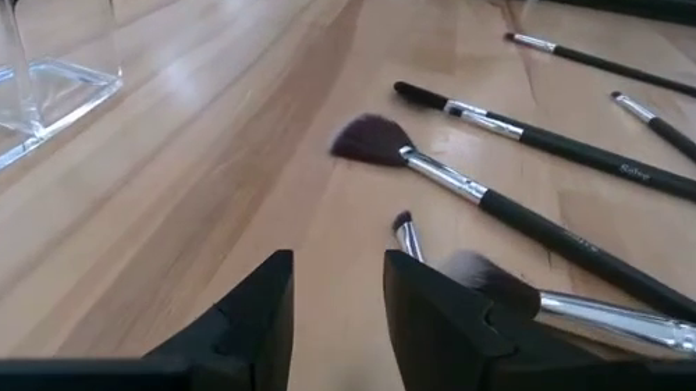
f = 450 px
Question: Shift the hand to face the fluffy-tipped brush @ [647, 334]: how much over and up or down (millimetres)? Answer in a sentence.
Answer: The horizontal and vertical correction to target the fluffy-tipped brush @ [647, 334] is 86 millimetres right and 23 millimetres down.

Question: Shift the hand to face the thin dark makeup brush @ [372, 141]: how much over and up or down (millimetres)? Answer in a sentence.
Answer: The horizontal and vertical correction to target the thin dark makeup brush @ [372, 141] is 21 millimetres right and 10 millimetres up.

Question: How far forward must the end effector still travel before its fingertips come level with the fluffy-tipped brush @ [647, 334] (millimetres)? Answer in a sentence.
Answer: Along the gripper's pointing direction, the fluffy-tipped brush @ [647, 334] lies ahead of the fingertips by 7 millimetres.

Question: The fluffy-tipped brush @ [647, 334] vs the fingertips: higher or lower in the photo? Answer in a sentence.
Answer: The fluffy-tipped brush @ [647, 334] is lower in the photo.

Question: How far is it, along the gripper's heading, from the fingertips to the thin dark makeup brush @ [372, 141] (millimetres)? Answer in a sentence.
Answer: The axial distance from the jaws to the thin dark makeup brush @ [372, 141] is 99 millimetres.

